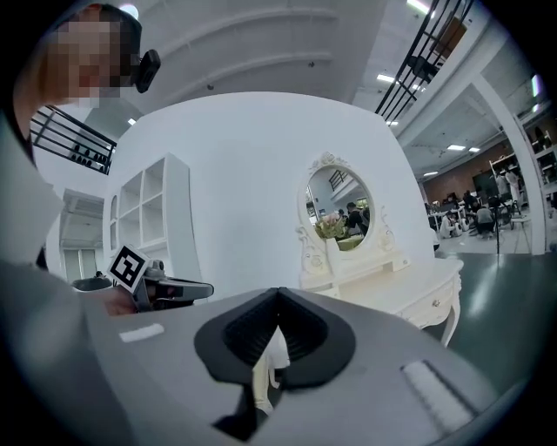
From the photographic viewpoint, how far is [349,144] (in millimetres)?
861

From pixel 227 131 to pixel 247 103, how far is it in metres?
0.41

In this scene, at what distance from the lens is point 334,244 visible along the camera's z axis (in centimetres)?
68.5

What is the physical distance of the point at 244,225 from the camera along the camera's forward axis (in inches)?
34.17

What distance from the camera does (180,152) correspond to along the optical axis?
39.16 inches

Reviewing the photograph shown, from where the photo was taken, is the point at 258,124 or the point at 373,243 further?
the point at 258,124

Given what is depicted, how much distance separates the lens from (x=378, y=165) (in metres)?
0.81

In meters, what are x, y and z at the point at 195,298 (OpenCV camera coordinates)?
(-0.156, 0.143, 0.202)

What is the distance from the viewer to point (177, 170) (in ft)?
2.69

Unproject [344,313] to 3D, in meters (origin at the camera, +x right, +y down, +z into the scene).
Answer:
(0.037, 0.051, 0.061)

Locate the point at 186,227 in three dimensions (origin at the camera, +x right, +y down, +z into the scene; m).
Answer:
(-0.670, 0.040, 0.844)

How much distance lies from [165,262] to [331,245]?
123.0cm

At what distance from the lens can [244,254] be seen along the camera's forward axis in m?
0.85

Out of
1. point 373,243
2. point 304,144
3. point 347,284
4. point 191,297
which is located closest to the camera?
point 191,297

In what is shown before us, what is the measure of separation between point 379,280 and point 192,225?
1306mm

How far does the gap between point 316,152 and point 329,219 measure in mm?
539

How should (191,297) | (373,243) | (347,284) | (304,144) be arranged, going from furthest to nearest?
(304,144)
(373,243)
(347,284)
(191,297)

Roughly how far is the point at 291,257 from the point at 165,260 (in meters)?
1.00

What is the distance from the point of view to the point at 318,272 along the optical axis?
0.75 meters

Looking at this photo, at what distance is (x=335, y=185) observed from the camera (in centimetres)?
85.7

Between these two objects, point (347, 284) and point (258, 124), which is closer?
point (347, 284)

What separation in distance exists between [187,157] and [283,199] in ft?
3.18
